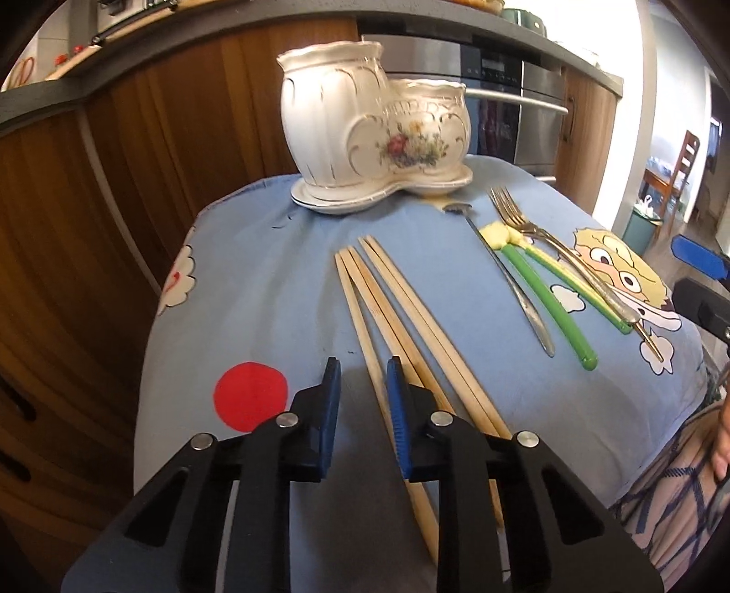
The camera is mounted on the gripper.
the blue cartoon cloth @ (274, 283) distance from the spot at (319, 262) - 3.5 centimeters
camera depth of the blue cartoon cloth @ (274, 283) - 18.0 centimeters
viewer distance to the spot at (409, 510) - 8.6 centimeters
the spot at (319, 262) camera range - 19.3 centimeters
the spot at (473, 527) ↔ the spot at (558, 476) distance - 2.9 centimeters
